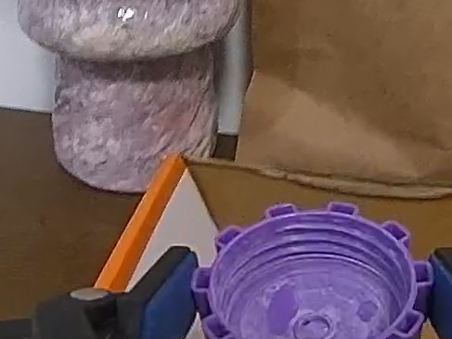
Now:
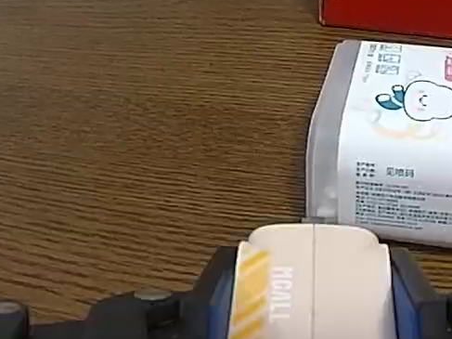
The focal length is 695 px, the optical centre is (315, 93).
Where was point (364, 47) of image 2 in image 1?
out of view
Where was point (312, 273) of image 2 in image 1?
out of view
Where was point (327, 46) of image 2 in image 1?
out of view
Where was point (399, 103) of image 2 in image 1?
out of view
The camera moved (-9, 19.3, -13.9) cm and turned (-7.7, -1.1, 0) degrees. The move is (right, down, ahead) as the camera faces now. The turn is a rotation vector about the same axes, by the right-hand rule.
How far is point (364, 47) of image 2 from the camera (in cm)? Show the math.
In image 1: out of view, so can't triangulate
Depth ≈ 21.7 cm
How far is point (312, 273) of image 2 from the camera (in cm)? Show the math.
In image 1: out of view, so can't triangulate
Depth ≈ 12.1 cm
